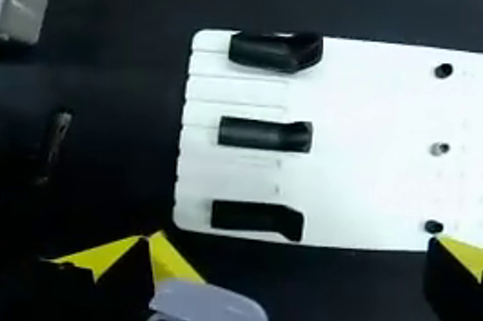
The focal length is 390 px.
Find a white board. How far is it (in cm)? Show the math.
Location: (369, 184)
Opposite edges: (353, 247), (371, 41)
Apparent span = sqrt((371 - 353)^2 + (247 - 41)^2) = 207 px
Actual span ≈ 15.8 cm
Depth = focal length * actual span / apparent span = 390 * 15.8 / 207 = 29.8 cm
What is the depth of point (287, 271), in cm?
27.5
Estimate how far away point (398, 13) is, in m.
0.30
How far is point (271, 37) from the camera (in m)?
0.27
